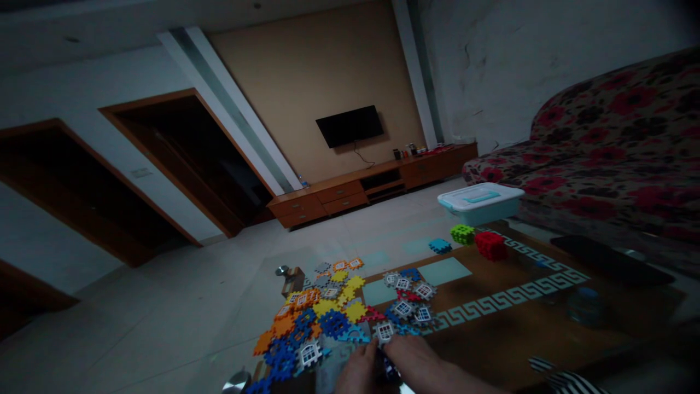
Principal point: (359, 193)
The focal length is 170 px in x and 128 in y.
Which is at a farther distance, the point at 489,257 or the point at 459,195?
the point at 459,195

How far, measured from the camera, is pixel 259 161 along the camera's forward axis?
198.8 centimetres

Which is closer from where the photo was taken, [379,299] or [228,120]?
[379,299]

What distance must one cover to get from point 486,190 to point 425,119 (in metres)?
1.982

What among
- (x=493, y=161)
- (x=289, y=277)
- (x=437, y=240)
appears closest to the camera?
(x=437, y=240)

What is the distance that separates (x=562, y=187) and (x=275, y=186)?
2.467 m

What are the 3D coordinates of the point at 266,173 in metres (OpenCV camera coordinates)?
(-1.117, -0.323, 2.088)

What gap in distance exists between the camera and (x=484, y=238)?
0.478 meters

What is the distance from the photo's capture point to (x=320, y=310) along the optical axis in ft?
1.529

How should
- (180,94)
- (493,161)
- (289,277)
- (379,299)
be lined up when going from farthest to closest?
(180,94)
(493,161)
(289,277)
(379,299)

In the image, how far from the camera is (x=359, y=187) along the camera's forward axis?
2058 mm

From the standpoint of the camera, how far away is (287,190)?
2280mm

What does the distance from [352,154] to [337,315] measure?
2157mm

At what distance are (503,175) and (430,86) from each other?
6.340 ft

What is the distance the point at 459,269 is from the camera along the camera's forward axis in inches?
19.78

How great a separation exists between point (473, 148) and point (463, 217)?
7.246 ft

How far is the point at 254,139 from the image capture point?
189.7cm

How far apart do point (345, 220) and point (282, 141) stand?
4.659ft

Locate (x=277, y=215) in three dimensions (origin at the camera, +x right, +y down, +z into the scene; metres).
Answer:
(-0.938, 0.333, 1.988)

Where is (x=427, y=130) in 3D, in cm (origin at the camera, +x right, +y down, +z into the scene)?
(89.4, -109.9, 225.1)

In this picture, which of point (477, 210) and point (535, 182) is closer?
point (477, 210)

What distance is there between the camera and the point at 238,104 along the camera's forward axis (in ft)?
5.570

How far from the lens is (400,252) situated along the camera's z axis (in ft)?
3.825
